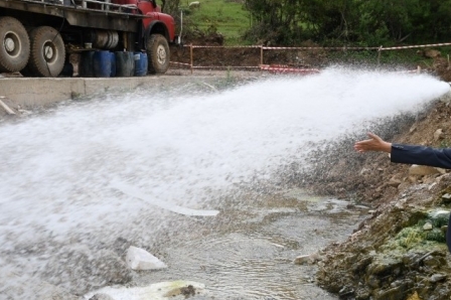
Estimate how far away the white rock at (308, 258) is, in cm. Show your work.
Endpoints: (293, 262), (320, 257)
Physical size ~ 29.4 cm
Size in pixels = sqrt((320 - 293)**2 + (262 - 257)**2) = 27 px
Focal length ~ 630 px
Depth = focal length * physical size / size in pixels = 630 * 29.4 / 27 = 686.0 cm
